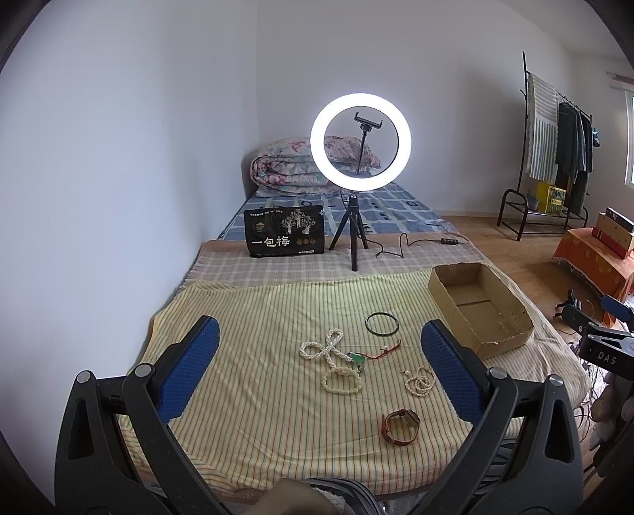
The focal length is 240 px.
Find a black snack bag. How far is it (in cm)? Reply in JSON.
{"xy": [285, 232], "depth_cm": 70.8}
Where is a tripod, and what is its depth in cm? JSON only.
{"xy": [354, 227], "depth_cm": 66.4}
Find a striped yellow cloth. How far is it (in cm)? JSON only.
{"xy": [258, 415], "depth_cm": 29.9}
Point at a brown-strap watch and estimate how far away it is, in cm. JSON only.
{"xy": [400, 426], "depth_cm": 27.7}
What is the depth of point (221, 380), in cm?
34.9
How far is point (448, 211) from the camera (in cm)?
197.5
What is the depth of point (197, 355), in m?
0.09
